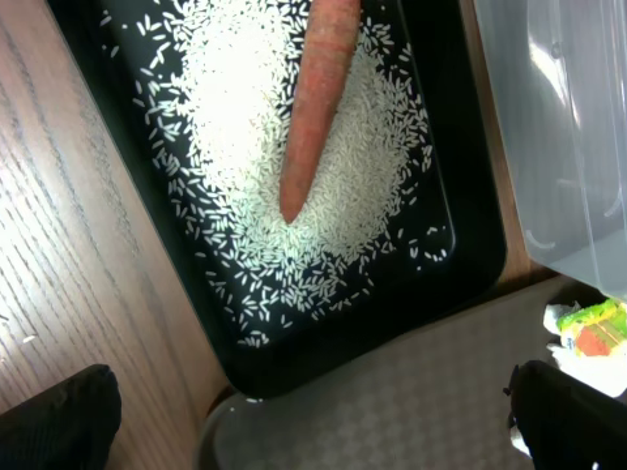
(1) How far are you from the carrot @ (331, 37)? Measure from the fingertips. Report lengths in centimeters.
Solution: around 18.1 cm
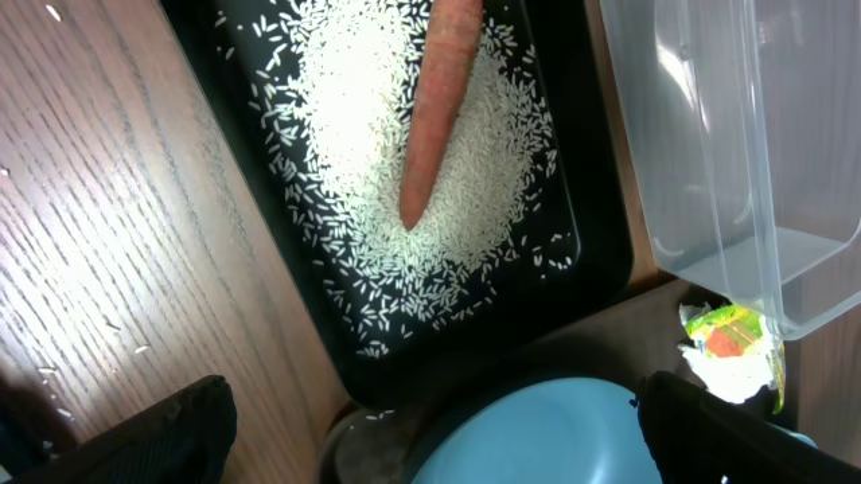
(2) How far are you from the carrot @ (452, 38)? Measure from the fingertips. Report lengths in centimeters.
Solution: around 18.1 cm
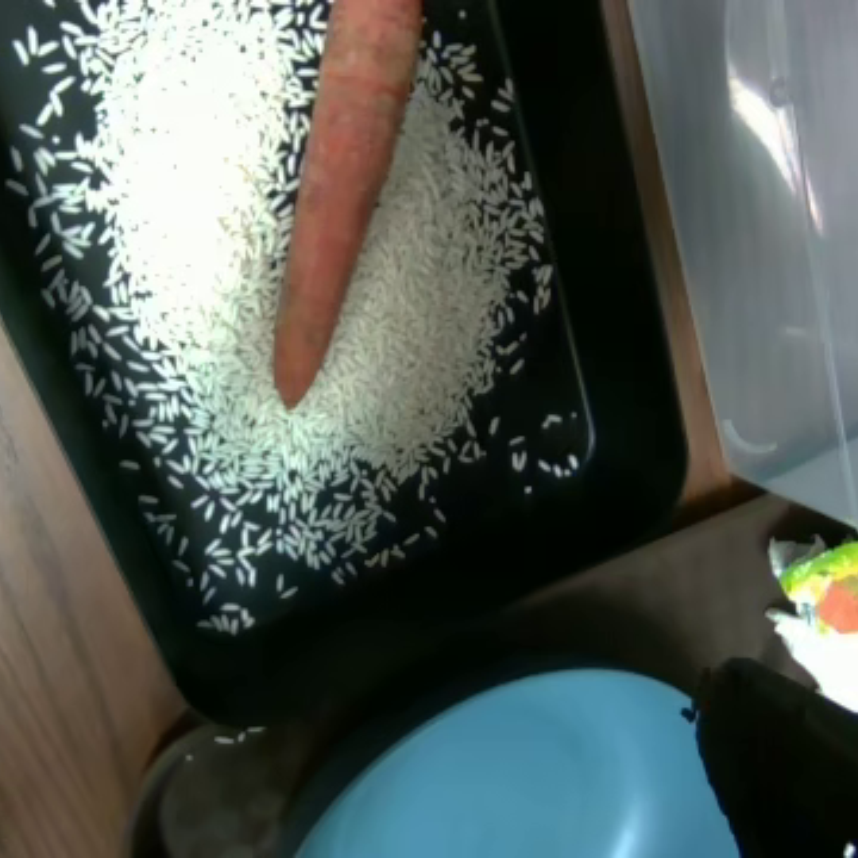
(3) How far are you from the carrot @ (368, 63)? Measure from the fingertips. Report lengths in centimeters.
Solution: around 18.1 cm
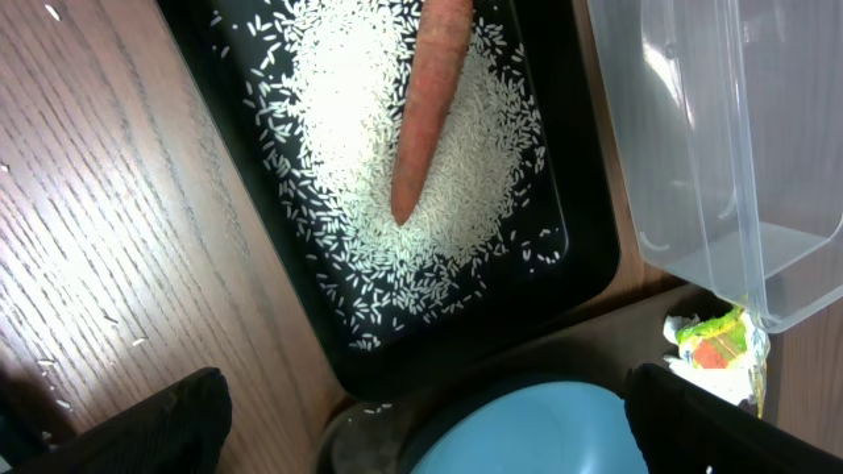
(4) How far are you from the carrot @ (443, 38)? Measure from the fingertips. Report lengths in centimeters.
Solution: around 18.0 cm
